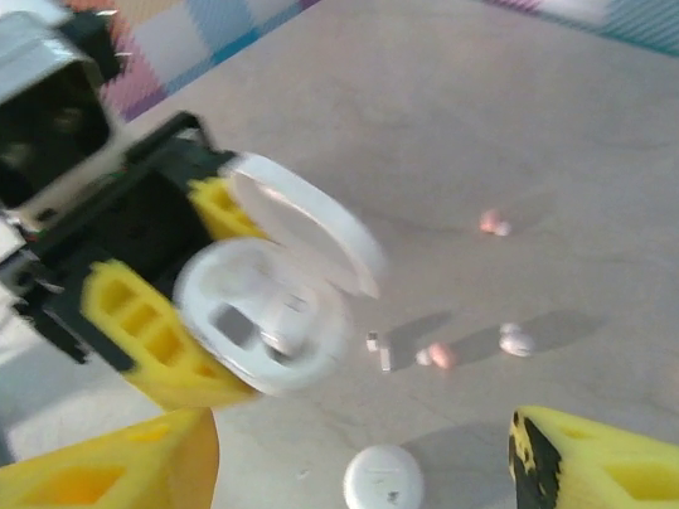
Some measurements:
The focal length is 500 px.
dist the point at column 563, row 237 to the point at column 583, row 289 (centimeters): 5.1
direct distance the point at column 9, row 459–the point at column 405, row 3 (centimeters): 68.9
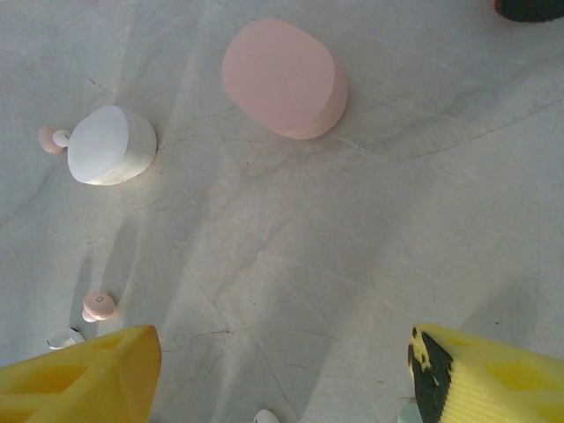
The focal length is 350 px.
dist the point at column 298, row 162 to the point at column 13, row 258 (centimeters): 27.6
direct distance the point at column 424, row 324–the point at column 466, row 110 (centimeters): 8.9
